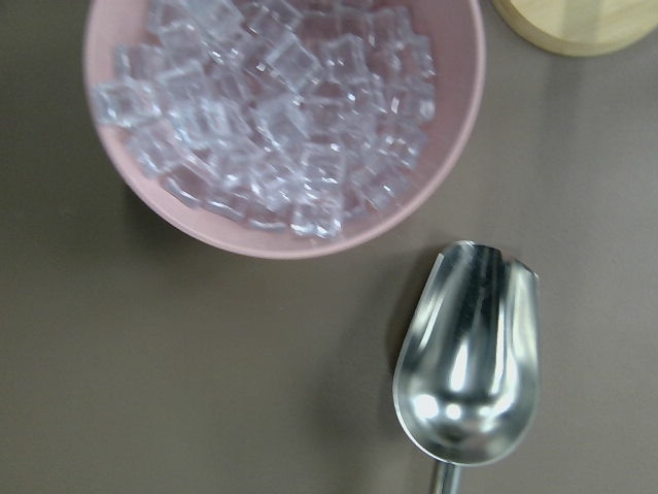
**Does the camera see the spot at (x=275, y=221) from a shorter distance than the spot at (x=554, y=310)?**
yes

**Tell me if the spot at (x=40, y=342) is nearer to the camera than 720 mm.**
yes

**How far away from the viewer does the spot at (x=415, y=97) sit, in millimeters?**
I'd estimate 281 mm.

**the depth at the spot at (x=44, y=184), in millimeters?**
Close to 336 mm.

